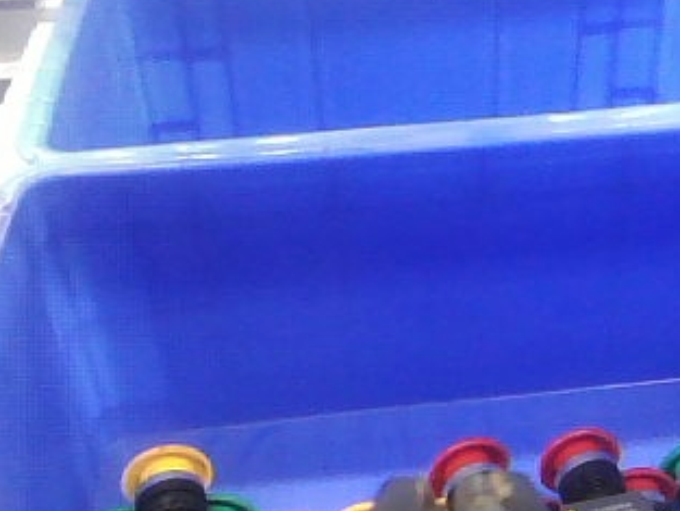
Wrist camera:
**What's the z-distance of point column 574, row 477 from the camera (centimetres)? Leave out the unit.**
45.3

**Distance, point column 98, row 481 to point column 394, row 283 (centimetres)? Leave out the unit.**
17.5

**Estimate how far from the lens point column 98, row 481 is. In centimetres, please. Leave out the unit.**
53.6

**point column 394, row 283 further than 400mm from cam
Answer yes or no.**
yes

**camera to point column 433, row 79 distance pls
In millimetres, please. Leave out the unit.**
814

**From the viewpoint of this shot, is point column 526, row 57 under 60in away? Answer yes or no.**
yes

